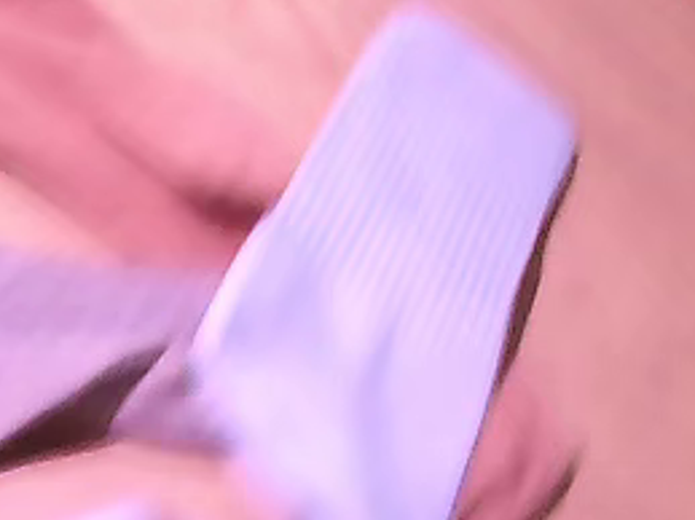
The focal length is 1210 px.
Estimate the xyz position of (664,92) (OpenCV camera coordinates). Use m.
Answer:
(0.098, -0.052, 0.390)

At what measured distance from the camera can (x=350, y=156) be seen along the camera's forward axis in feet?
1.075

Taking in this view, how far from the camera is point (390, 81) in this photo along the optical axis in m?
0.349

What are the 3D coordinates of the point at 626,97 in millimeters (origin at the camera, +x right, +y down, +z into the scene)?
(86, -50, 387)

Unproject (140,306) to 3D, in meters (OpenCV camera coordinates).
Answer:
(-0.053, 0.012, 0.307)

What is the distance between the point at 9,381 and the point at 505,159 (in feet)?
0.494

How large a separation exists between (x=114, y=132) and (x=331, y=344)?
91 mm

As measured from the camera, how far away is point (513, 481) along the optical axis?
0.316m

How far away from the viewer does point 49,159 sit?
330 mm

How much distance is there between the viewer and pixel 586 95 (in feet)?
1.262

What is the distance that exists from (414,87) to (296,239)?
72mm

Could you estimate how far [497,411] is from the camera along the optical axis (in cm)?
32.5

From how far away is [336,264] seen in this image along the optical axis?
0.989 ft

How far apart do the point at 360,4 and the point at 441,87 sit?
0.054m

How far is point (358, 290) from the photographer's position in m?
0.299

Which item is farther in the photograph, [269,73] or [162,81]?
[269,73]

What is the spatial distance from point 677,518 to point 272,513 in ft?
0.346

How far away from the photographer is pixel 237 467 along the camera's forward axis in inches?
12.05

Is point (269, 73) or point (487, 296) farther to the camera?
point (269, 73)

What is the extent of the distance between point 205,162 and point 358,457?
0.296ft

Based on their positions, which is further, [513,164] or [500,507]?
[513,164]
